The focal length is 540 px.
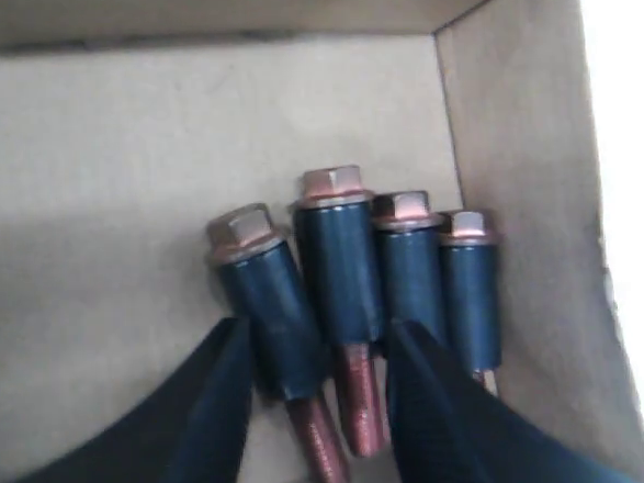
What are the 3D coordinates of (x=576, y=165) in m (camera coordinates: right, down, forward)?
(0.059, -0.018, 0.128)

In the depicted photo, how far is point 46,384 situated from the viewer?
4.61 inches

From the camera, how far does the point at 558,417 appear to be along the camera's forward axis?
0.490ft

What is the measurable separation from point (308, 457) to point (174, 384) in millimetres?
60

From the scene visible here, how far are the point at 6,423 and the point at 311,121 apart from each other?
10.0cm

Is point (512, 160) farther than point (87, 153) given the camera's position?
Yes

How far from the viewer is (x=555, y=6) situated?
4.91 inches

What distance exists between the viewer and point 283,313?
0.119 meters

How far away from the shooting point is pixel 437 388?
0.288ft

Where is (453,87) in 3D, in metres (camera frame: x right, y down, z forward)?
(0.039, -0.046, 0.161)

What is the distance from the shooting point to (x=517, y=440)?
0.242ft

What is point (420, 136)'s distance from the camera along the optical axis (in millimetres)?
163

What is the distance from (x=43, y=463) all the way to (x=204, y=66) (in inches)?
3.83

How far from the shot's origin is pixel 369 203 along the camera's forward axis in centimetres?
13.1

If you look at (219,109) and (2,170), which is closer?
(2,170)

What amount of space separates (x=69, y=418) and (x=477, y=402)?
0.086 m

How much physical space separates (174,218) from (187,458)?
71 mm

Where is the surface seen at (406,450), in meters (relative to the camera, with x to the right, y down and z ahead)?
(0.016, 0.039, 0.103)

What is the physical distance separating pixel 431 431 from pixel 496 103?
0.095 metres

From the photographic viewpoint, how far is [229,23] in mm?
128
